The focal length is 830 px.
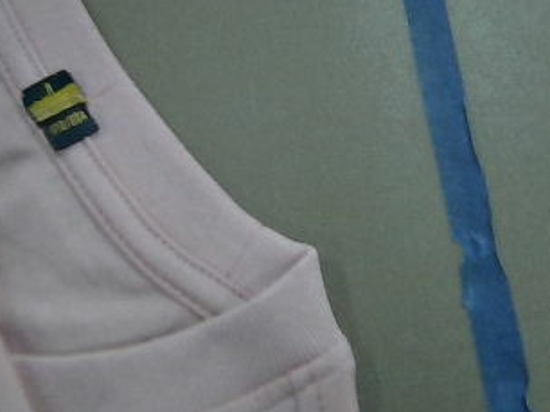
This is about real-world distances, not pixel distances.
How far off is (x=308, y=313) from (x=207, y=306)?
21 mm

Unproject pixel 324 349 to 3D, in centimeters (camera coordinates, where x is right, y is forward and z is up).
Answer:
(1.0, 17.2, -2.9)

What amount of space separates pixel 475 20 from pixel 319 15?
0.037m

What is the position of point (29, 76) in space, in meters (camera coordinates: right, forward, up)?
(-0.056, 0.188, 0.030)

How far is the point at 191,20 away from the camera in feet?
0.637

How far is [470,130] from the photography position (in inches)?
7.44

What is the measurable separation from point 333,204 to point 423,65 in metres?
0.040

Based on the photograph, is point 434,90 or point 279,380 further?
point 434,90

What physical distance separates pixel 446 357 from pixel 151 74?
9.0cm

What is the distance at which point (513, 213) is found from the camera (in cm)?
18.4

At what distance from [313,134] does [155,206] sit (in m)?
0.039

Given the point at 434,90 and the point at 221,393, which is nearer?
the point at 221,393

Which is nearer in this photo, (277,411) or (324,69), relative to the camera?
(277,411)

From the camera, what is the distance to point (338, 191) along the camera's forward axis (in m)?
0.184

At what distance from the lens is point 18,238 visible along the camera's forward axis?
0.584 ft

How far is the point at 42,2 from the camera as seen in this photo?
0.193 metres

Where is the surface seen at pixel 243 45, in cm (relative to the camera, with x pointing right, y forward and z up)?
(-0.7, 19.3, 3.8)

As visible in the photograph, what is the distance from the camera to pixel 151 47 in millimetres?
192

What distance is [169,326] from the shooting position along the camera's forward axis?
0.571ft

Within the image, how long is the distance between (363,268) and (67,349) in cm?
6.4

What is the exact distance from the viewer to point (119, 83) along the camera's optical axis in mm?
189
